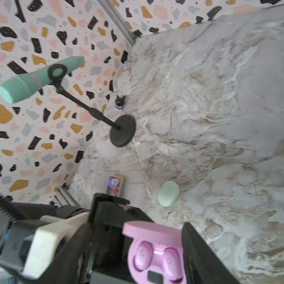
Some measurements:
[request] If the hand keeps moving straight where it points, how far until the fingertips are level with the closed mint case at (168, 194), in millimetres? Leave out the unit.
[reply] 220
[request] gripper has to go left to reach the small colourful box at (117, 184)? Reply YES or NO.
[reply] YES
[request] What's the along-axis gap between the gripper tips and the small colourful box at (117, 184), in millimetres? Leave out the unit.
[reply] 321
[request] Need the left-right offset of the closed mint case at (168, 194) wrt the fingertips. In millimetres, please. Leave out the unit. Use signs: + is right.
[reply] 83
